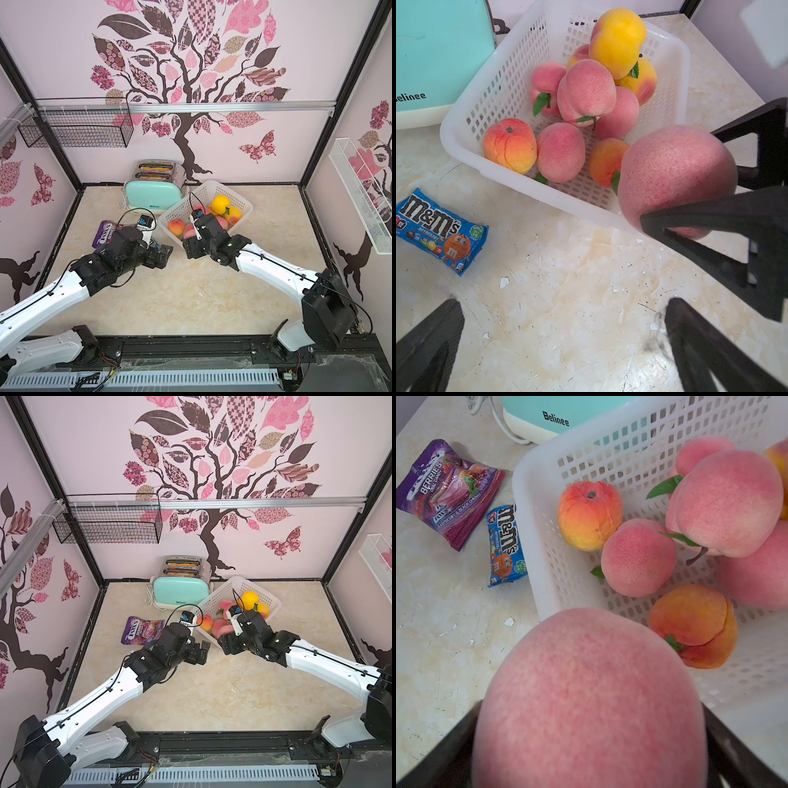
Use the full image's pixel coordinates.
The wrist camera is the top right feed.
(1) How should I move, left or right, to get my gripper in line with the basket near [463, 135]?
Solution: left
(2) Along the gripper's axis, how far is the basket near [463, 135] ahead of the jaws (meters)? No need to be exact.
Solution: 0.18
